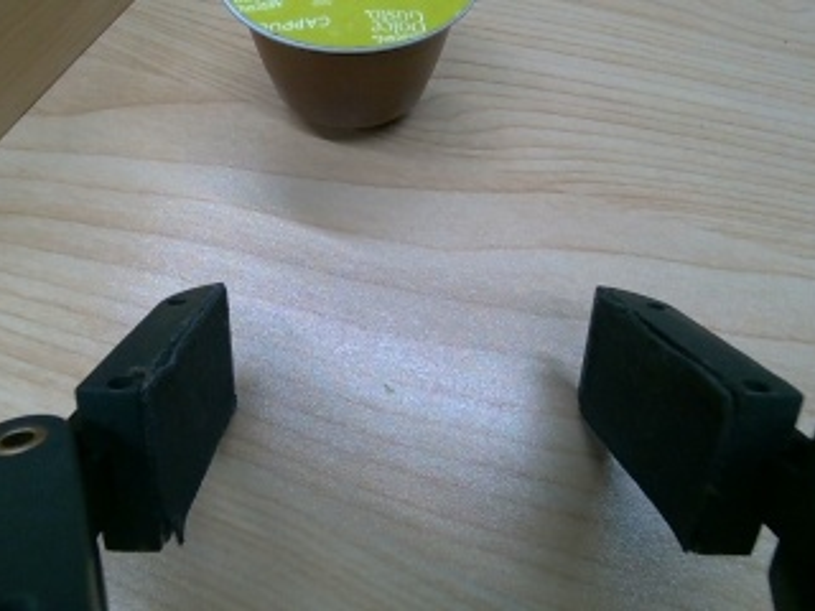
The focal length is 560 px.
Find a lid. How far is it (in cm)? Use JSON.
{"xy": [350, 26], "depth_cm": 10.2}
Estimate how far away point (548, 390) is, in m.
0.106
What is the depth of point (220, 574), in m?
0.091
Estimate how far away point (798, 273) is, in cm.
11.9
